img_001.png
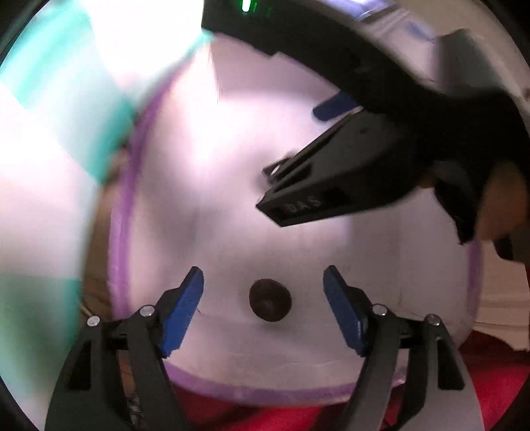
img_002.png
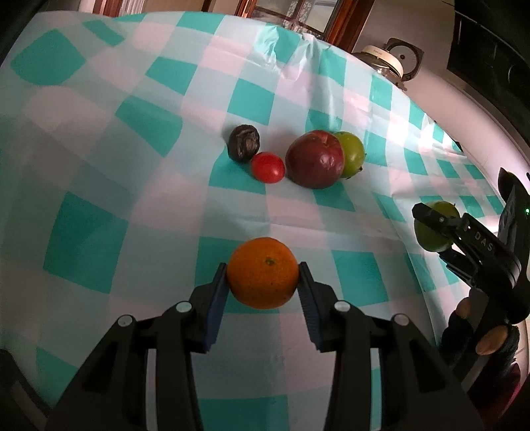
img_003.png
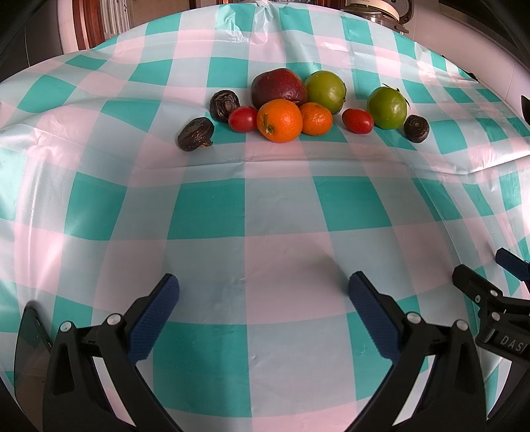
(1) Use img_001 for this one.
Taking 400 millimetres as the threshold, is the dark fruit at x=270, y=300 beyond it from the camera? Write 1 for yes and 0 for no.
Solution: 0
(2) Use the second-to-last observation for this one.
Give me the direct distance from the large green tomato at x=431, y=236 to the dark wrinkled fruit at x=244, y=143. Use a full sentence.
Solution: The distance separating the large green tomato at x=431, y=236 and the dark wrinkled fruit at x=244, y=143 is roughly 221 millimetres.
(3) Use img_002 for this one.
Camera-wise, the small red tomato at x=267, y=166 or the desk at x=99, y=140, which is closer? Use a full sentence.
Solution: Between the small red tomato at x=267, y=166 and the desk at x=99, y=140, the one closer to the camera is the desk.
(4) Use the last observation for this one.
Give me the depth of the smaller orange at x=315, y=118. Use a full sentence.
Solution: The distance from the camera to the smaller orange at x=315, y=118 is 188 millimetres.
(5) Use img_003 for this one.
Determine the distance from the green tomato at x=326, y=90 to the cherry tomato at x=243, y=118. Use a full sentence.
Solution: A straight line from the green tomato at x=326, y=90 to the cherry tomato at x=243, y=118 would be 109 millimetres long.
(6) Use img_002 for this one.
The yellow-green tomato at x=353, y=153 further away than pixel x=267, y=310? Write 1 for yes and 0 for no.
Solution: 1
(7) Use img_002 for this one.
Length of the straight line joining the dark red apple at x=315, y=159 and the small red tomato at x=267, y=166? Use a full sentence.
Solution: The distance from the dark red apple at x=315, y=159 to the small red tomato at x=267, y=166 is 50 millimetres.
